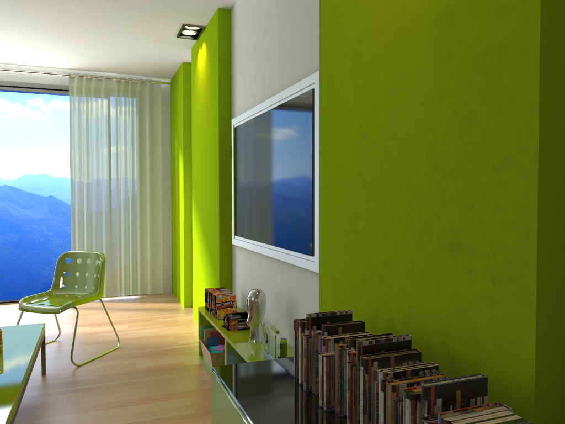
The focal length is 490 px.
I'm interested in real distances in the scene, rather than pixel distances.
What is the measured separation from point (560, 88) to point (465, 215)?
0.37 m

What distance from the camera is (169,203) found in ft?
20.0

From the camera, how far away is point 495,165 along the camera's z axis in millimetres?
1171

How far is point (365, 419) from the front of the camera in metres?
1.23

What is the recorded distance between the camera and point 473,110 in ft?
4.06

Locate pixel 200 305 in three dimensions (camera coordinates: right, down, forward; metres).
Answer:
(-0.76, 0.86, 4.50)

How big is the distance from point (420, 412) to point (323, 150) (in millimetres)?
1235

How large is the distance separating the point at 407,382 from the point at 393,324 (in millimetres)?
464

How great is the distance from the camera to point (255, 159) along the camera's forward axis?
313cm

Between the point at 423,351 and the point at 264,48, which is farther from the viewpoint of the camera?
the point at 264,48

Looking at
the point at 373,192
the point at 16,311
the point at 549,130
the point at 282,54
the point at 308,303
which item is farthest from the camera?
the point at 16,311

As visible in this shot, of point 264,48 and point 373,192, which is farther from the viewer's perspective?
point 264,48

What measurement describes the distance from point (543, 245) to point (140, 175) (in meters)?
5.28

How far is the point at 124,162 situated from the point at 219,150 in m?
2.42

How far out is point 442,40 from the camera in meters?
1.34

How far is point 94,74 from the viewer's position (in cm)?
574

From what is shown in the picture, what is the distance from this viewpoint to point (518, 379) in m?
1.11

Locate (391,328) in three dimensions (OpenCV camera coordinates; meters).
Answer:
(0.35, 0.38, 1.59)

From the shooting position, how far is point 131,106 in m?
5.75

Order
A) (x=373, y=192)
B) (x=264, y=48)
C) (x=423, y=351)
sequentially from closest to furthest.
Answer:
(x=423, y=351) → (x=373, y=192) → (x=264, y=48)

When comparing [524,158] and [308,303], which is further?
[308,303]

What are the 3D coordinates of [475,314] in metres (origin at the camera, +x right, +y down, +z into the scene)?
(0.49, 0.26, 1.24)

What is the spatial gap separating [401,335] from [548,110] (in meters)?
0.67
